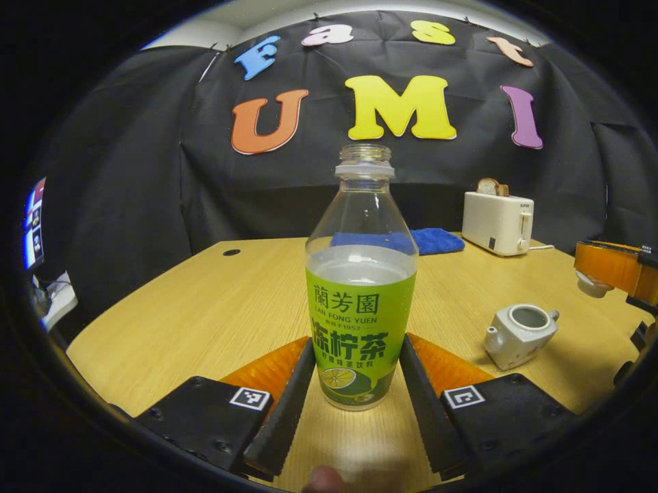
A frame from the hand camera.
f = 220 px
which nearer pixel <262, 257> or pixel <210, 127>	pixel <262, 257>
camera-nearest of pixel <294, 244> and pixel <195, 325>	pixel <195, 325>
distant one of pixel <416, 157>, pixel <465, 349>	pixel <416, 157>
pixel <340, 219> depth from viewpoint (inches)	4
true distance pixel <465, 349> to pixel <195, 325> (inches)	13
